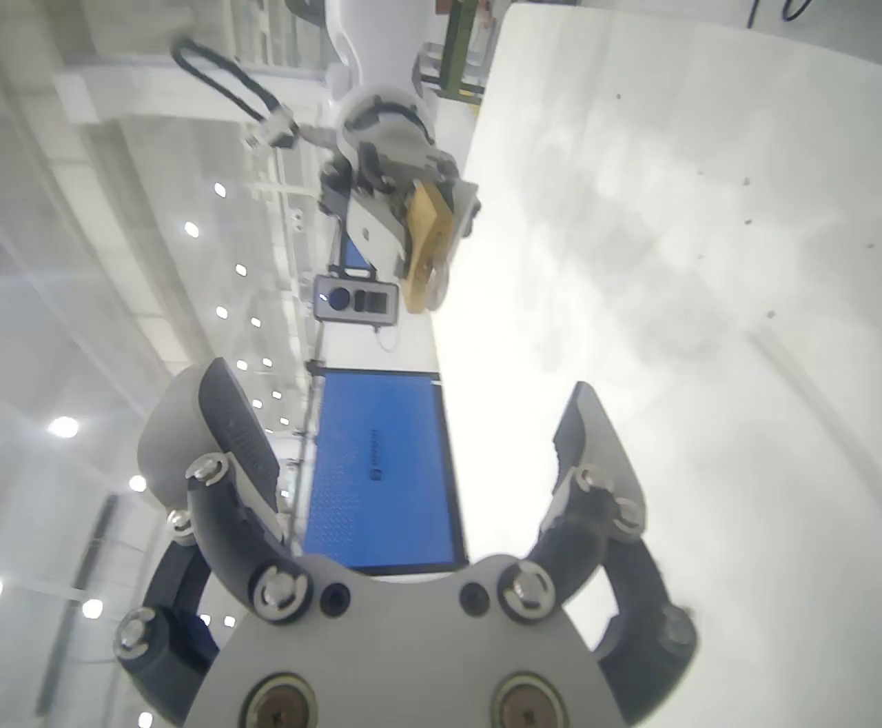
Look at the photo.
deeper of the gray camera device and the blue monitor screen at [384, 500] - The blue monitor screen
